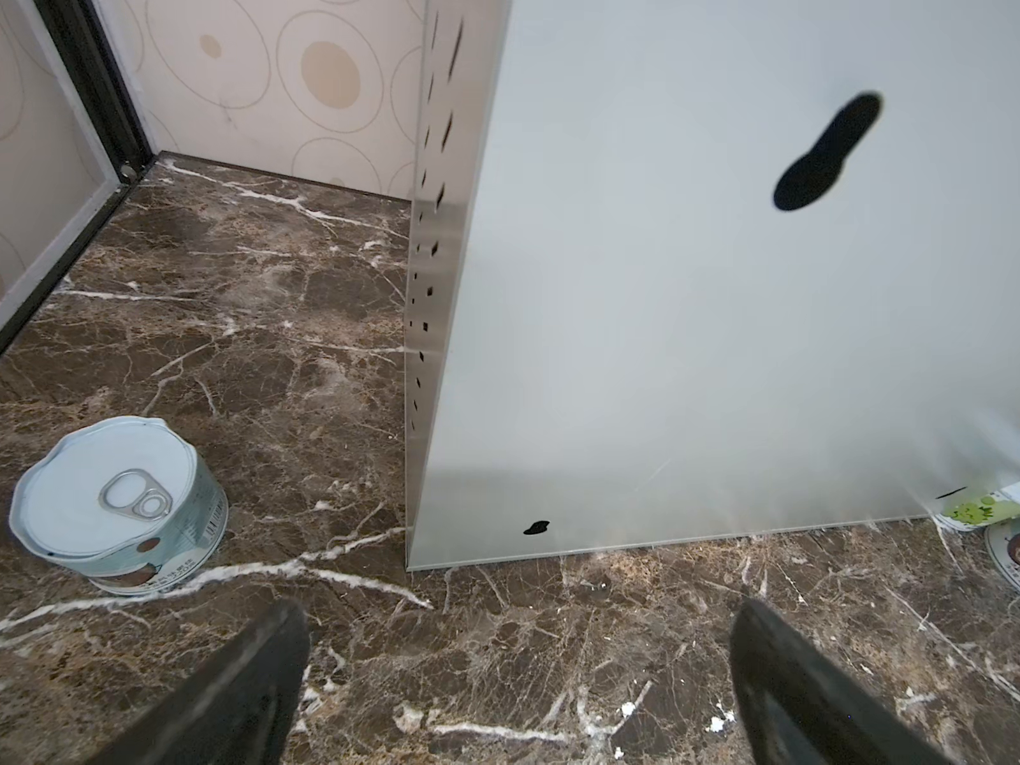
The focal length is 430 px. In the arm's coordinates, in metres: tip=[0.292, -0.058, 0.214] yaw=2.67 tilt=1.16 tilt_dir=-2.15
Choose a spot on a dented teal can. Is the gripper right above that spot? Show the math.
Dented teal can: at (116, 507)
Going straight down, the gripper lands at: (427, 708)
Offset right in the picture ≈ -0.169 m
Offset up in the picture ≈ 0.072 m
Picture right, in the arm's axes = (cos(yaw), sin(yaw)) = (cos(2.67), sin(2.67)) = (-0.891, 0.454)
Picture up, in the arm's axes = (-sin(yaw), cos(yaw)) = (-0.454, -0.891)
Move = offset right * picture right + offset up * picture up = -0.169 * (-0.891, 0.454) + 0.072 * (-0.454, -0.891) = (0.118, -0.141) m
New position = tip + move = (0.292, -0.058) + (0.118, -0.141) = (0.410, -0.199) m
Length of the move = sqrt(0.118^2 + (-0.141)^2) = 0.184 m
Lined up (within 0.02 m)? 0.184 >= 0.02, so no
